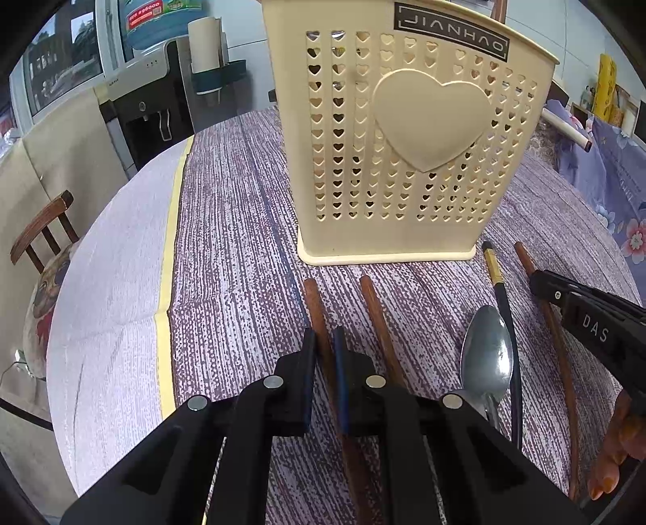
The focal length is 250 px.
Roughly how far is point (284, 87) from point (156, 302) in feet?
0.503

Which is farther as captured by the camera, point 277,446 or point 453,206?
point 453,206

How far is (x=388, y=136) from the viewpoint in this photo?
0.091 m

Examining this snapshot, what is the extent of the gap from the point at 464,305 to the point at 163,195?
0.989 feet

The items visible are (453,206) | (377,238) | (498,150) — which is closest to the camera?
(498,150)

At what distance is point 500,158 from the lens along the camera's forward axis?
3.76 inches

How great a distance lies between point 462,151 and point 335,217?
0.076 m

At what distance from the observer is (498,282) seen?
0.140 metres

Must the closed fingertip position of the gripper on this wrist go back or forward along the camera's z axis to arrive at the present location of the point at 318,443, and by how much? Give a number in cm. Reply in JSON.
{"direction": "back", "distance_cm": 3.5}

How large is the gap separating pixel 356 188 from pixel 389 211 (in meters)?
0.025

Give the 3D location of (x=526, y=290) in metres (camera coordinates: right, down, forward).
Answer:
(0.153, 0.015, 0.140)

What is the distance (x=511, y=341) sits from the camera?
0.340 ft

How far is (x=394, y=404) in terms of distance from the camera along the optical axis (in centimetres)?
6.4

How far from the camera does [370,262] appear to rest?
15.7cm

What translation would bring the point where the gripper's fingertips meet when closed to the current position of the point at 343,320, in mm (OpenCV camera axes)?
(11, -7, 5)

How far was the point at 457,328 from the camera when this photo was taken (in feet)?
0.419

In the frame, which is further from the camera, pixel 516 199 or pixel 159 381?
pixel 516 199

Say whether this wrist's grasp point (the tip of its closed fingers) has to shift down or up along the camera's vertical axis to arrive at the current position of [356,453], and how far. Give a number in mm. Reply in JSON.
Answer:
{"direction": "down", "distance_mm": 49}

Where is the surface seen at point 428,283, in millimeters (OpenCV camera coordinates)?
(66, 8, 148)

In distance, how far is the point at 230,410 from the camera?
0.066 meters

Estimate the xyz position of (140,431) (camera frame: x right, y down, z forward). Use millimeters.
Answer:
(-105, 92, 89)

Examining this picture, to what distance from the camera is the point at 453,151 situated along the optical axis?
9.5 centimetres

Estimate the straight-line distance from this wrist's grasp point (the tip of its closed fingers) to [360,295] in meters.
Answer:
0.033

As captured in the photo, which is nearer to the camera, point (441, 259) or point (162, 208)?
point (441, 259)

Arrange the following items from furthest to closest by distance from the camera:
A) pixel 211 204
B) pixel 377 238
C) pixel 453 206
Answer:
pixel 211 204 > pixel 377 238 > pixel 453 206

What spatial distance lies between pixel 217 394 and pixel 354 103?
0.148 metres

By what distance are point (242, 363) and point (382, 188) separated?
0.116m
